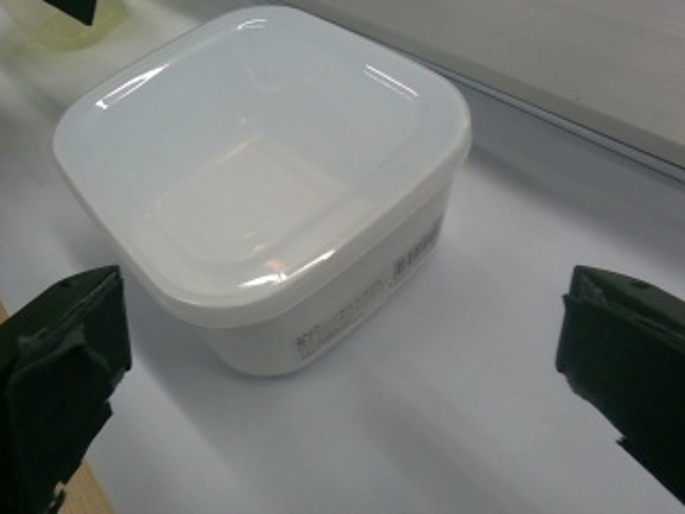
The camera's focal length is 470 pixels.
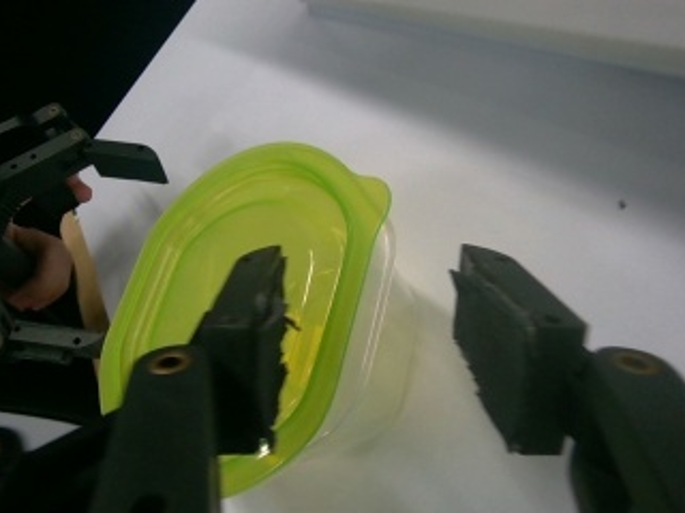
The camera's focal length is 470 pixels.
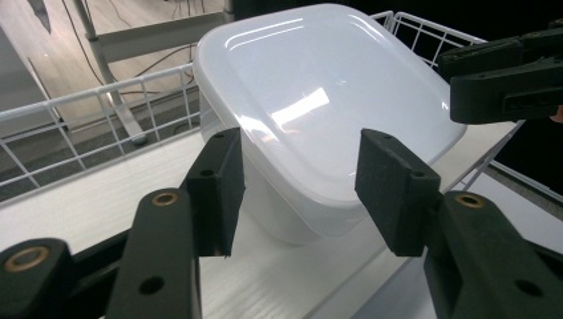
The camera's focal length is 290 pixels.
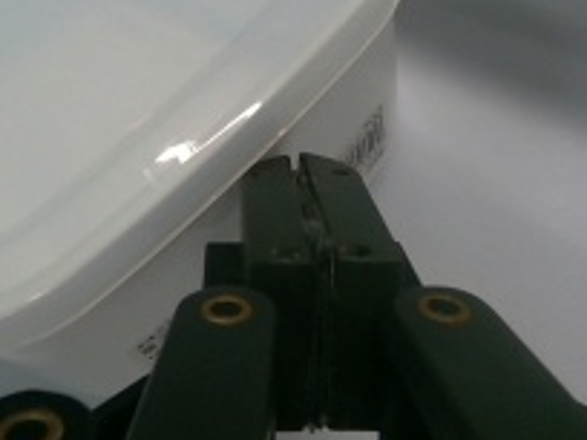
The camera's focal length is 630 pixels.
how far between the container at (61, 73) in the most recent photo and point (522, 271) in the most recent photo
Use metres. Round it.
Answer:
Close to 0.11m.
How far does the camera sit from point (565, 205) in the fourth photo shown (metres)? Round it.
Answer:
Maybe 0.15m.
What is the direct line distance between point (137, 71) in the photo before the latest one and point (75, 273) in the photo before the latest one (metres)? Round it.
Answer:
Straight line: 2.10m.
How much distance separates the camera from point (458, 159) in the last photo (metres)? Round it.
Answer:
I'd say 0.16m.
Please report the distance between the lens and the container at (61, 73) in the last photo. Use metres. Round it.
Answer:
The depth is 0.11m.
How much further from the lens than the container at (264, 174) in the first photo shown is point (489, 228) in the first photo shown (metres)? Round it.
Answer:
Around 0.06m deeper.
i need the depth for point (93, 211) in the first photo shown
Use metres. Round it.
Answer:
Its depth is about 0.13m.
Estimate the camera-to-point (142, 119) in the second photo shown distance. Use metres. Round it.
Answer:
Point (142, 119) in the second photo shown sits about 0.39m away.
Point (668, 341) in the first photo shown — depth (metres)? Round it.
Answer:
Looks like 0.07m.
